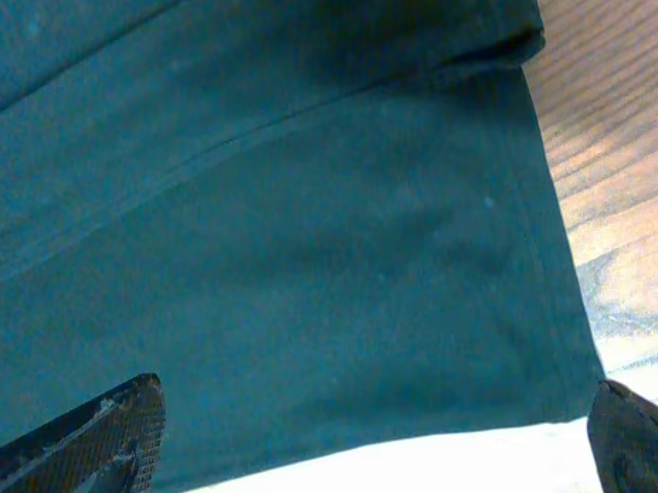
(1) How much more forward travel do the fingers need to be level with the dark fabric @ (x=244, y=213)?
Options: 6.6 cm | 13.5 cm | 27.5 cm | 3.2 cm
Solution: 13.5 cm
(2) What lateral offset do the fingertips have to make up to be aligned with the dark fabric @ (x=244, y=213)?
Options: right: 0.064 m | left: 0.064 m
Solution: left: 0.064 m
